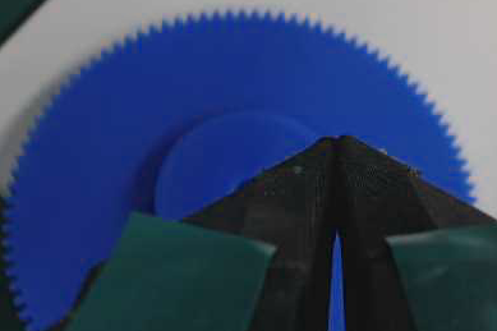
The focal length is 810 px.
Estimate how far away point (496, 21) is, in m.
0.330
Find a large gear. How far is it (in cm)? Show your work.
Location: (238, 84)
Edge pixels: (8, 205), (413, 83)
Size in the image = √((413 − 8)² + (205 − 83)²) = 423 px
Physical size ≈ 14.0 cm
Distance from the camera = focal length × physical size ÷ size in the image = 810 × 14.0 ÷ 423 = 26.8 cm
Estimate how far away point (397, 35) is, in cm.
32.0
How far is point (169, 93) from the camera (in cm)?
26.7
